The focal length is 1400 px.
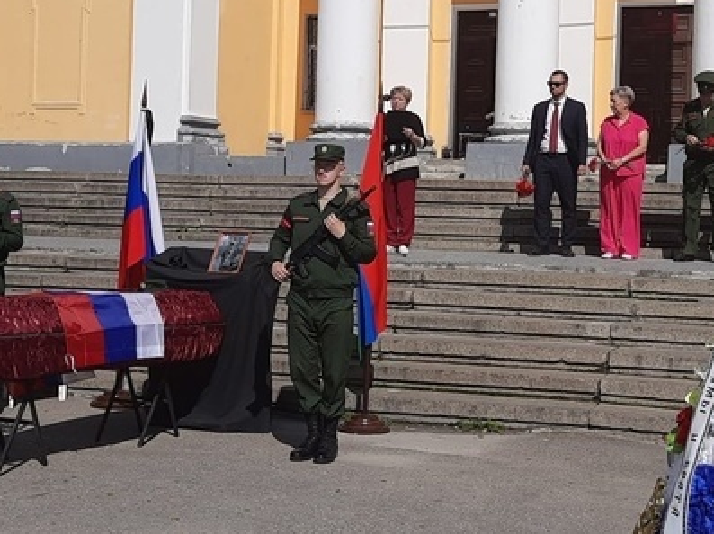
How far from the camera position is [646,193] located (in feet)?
53.1

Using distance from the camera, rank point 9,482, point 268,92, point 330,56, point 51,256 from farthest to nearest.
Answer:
point 268,92
point 330,56
point 51,256
point 9,482

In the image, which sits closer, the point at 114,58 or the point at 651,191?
the point at 651,191

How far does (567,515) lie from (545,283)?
14.9 feet

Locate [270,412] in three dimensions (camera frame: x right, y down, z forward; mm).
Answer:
(-606, 1030, 9996)

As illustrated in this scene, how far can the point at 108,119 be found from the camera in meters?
22.9

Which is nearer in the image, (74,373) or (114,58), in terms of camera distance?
(74,373)

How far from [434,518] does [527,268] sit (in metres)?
5.13

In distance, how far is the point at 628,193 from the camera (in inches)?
557

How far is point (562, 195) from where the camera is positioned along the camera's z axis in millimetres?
14330

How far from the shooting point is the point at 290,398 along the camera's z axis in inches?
414

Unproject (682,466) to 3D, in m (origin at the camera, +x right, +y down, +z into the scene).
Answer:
(0.98, 0.60, 4.18)

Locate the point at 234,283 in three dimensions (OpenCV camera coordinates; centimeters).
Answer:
(-84, 11, 980)

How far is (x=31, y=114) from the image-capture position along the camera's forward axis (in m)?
23.4

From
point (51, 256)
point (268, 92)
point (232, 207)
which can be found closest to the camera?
point (51, 256)

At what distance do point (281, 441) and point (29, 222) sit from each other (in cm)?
990

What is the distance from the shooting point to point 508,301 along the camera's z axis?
11401 millimetres

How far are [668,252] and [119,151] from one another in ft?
34.7

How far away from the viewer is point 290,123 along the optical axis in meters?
25.1

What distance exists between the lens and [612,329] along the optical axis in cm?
1071

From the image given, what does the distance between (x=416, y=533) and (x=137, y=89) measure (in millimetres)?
16610

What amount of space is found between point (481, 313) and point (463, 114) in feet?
40.9
